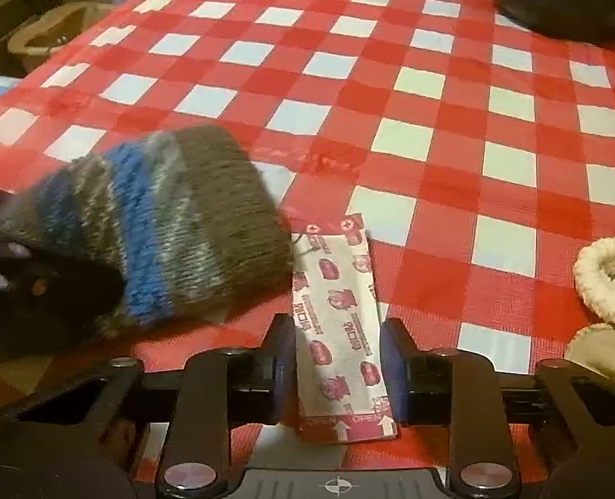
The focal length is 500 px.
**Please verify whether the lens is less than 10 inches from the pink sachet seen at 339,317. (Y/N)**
Y

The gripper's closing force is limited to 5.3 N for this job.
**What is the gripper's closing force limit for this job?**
The closing force limit is 5.3 N.

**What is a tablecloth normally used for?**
It is used to cover and protect a table.

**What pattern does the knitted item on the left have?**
It has stripes and bands, including a bright blue one.

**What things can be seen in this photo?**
Tablecloth, printed packet, striped knitted item, gripper, cream-coloured items

